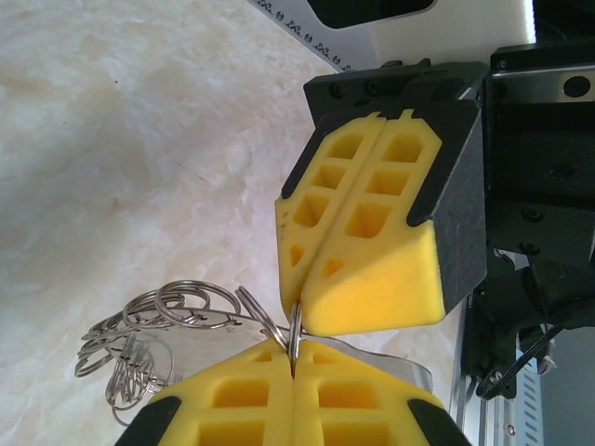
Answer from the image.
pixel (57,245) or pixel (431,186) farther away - Pixel (57,245).
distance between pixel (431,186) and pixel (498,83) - 5.3cm.
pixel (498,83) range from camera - 11.2cm.
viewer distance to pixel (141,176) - 31.7cm.
